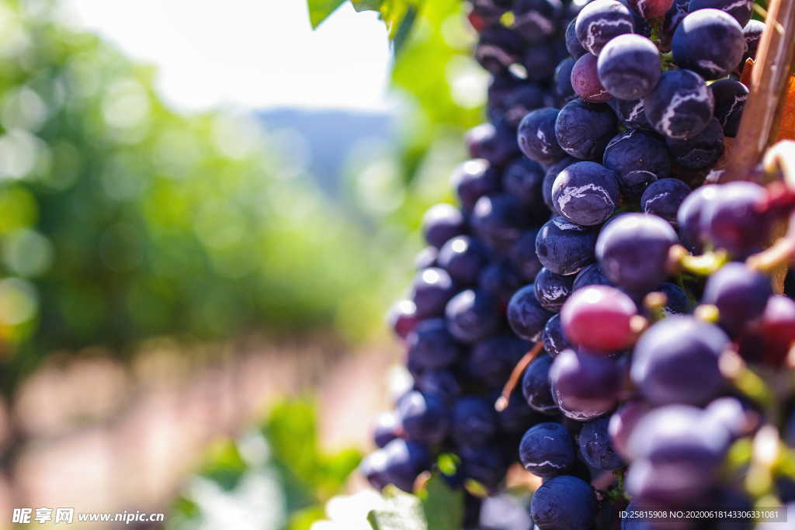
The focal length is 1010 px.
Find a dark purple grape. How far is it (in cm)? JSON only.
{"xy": [675, 456], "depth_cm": 13.2}
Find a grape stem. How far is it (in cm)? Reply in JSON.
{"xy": [517, 376], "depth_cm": 20.9}
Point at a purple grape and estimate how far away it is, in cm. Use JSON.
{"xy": [676, 355], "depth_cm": 13.7}
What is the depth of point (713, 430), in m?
0.134
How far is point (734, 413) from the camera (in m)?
0.136
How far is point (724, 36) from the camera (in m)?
0.176
